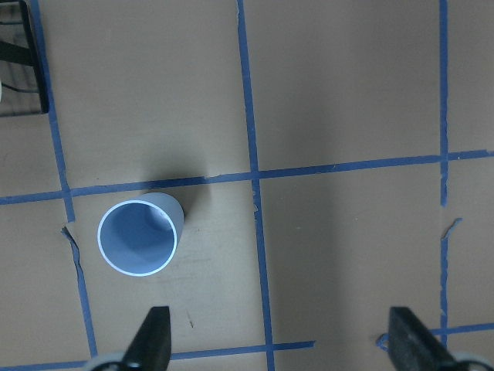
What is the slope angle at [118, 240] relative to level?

83 deg

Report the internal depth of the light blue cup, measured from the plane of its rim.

10 centimeters

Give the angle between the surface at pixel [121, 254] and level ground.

84 deg

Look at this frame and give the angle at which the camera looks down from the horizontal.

80 deg

